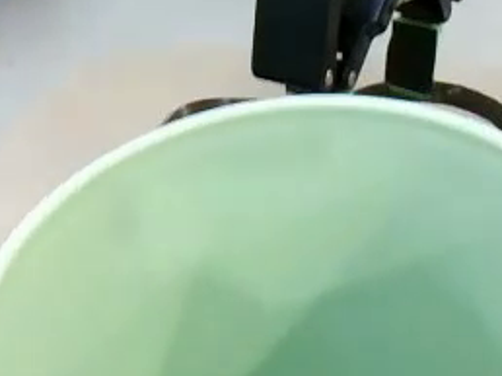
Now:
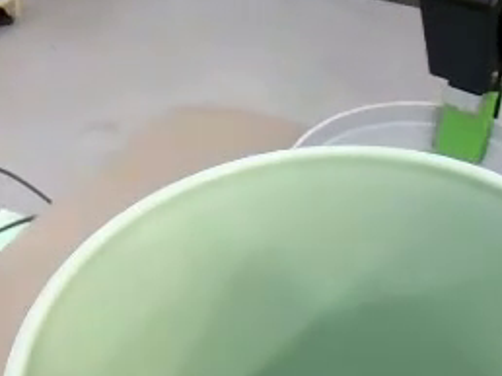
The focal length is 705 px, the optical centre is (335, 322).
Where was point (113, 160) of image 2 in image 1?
[14, 125]
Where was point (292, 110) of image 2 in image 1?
hidden
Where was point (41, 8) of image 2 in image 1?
out of view
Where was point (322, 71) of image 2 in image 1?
hidden
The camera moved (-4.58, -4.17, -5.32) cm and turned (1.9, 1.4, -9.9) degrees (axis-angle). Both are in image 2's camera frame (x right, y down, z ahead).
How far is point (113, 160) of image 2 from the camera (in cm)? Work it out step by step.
Same point in image 1: (14, 125)
Lens distortion: too large to triangulate
Depth by eye ~ 51.0 cm
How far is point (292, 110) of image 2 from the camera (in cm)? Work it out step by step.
Same point in image 1: hidden, so can't triangulate
Depth by eye ~ 229.1 cm
